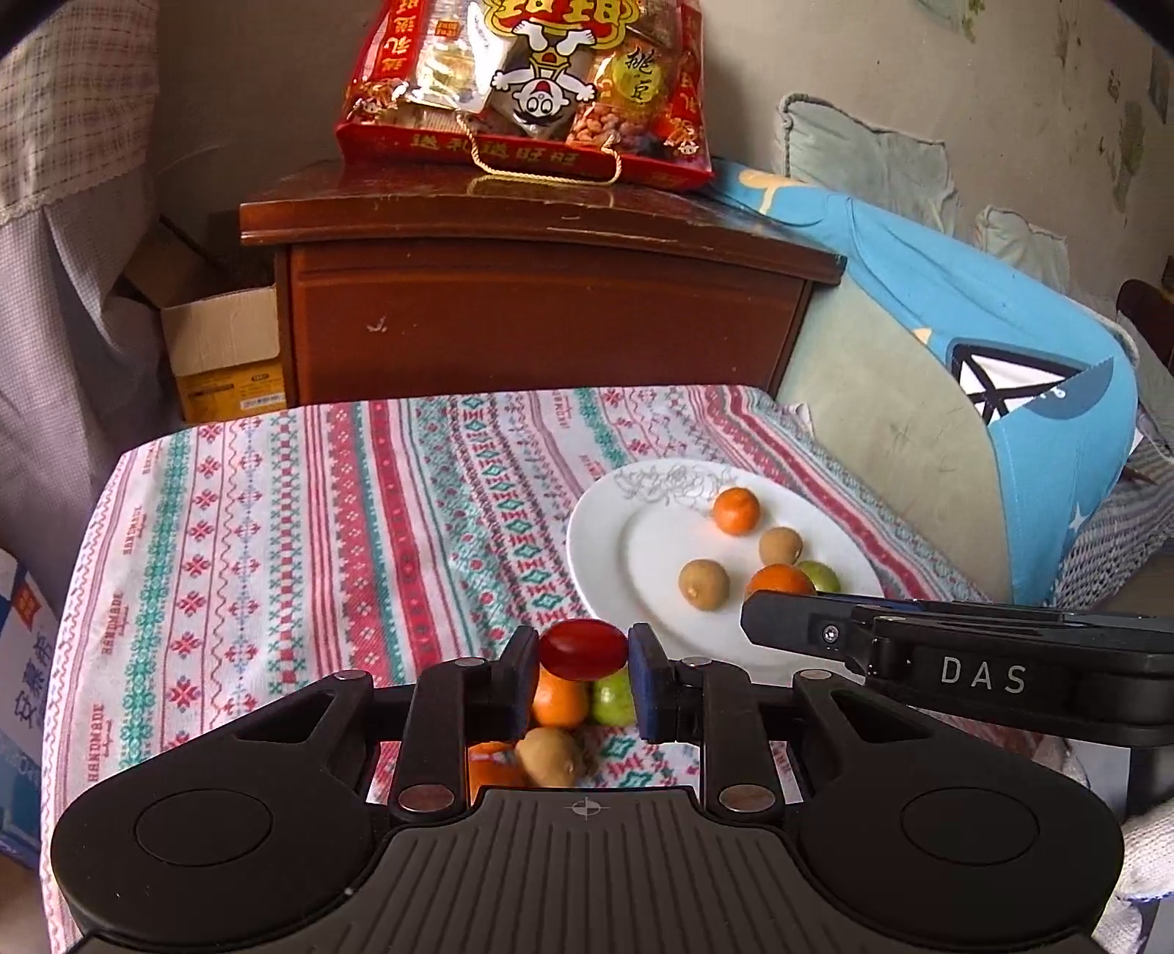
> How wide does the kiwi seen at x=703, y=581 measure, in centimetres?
2.8
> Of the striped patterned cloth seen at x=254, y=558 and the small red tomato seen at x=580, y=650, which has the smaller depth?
small red tomato
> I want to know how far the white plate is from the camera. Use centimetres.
34.3
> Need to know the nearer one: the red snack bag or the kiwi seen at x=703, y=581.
kiwi
